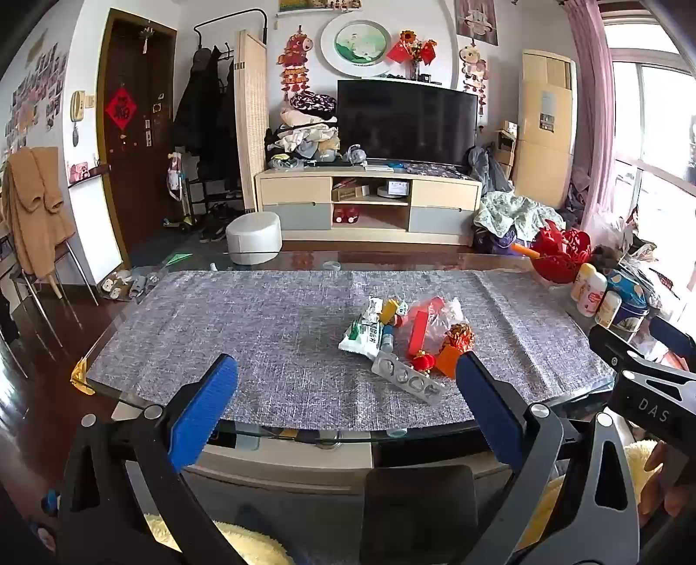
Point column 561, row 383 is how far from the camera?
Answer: 320 mm.
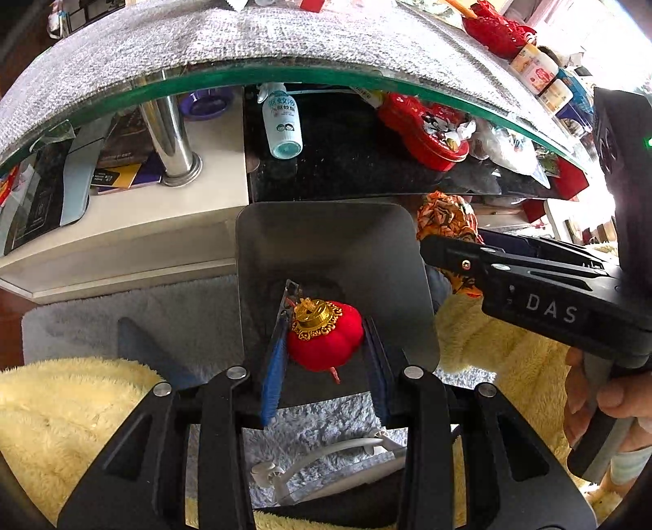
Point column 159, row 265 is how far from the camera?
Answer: 326 mm.
